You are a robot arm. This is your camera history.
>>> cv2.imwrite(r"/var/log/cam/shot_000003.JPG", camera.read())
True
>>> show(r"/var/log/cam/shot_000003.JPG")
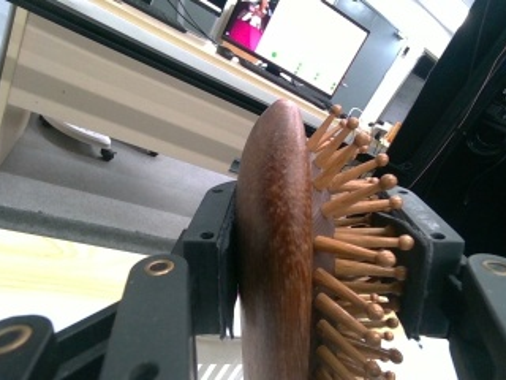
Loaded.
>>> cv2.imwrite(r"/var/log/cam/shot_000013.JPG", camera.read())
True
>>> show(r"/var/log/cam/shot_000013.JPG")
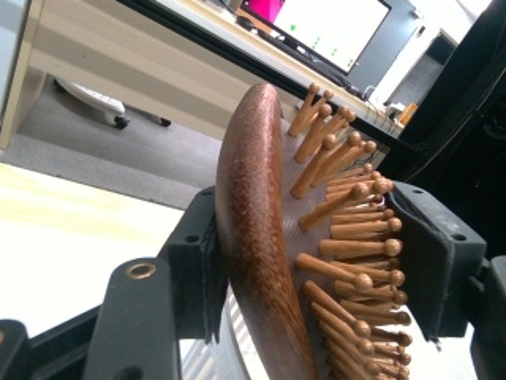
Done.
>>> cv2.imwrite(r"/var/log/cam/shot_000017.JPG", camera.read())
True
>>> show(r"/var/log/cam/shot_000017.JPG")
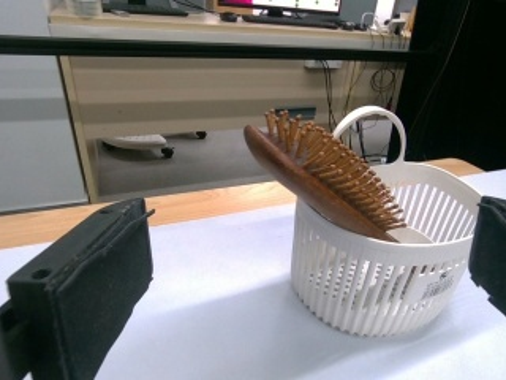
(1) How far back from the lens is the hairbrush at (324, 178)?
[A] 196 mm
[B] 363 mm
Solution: [A] 196 mm
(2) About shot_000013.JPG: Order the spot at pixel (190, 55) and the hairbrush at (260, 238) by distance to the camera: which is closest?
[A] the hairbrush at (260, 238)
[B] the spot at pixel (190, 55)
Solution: [A] the hairbrush at (260, 238)
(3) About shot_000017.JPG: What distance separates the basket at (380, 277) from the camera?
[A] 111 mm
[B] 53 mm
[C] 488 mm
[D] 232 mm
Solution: [D] 232 mm
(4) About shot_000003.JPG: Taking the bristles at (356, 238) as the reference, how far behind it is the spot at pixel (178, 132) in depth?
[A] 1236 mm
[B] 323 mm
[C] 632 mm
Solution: [A] 1236 mm
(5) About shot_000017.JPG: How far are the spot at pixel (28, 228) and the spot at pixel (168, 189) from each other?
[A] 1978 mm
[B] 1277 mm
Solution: [B] 1277 mm
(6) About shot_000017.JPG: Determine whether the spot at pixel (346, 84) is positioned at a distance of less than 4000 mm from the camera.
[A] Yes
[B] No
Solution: [A] Yes
